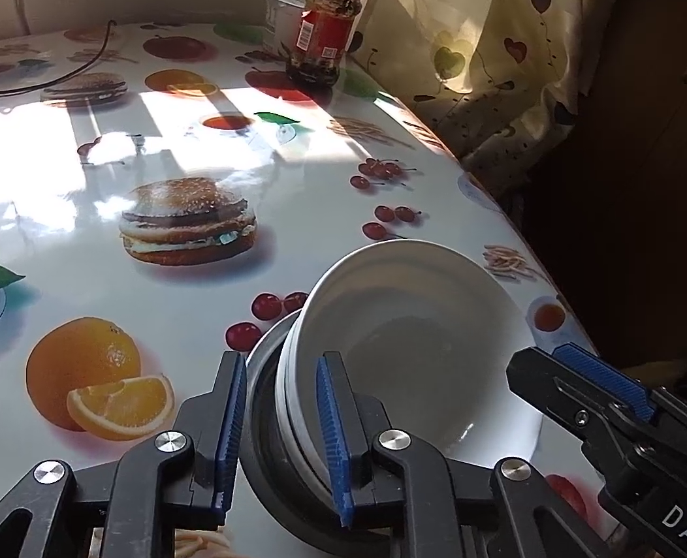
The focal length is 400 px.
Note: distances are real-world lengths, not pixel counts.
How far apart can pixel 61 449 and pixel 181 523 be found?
134mm

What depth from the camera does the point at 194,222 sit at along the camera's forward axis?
25.4 centimetres

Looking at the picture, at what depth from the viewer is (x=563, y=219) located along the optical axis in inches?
36.31

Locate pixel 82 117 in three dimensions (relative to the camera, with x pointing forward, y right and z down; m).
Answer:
(0.280, -0.228, -0.145)

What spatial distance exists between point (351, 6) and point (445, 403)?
0.398 metres

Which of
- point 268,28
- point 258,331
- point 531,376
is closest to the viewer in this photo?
point 531,376

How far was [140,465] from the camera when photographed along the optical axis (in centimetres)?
6.4

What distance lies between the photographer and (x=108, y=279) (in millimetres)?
205

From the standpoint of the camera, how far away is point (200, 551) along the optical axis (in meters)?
0.142

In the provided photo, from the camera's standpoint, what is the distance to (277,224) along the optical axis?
0.278 meters

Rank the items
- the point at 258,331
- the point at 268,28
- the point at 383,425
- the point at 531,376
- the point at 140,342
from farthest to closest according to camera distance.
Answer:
the point at 268,28 > the point at 258,331 > the point at 140,342 > the point at 531,376 > the point at 383,425

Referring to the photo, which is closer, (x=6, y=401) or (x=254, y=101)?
(x=6, y=401)

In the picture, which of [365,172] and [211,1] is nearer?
[365,172]

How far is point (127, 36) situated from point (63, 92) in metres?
0.180

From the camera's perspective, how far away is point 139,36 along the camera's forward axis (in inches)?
16.27

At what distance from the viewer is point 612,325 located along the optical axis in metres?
0.871

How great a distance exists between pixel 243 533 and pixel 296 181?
0.253 m

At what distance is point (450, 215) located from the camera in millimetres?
357

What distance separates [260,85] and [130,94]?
0.146 meters

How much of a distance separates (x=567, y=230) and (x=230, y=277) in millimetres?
955

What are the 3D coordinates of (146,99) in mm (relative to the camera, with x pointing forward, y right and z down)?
(324, -185, -174)

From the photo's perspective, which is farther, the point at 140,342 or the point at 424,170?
the point at 424,170

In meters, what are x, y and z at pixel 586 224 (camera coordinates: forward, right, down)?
(0.885, 0.628, -0.127)
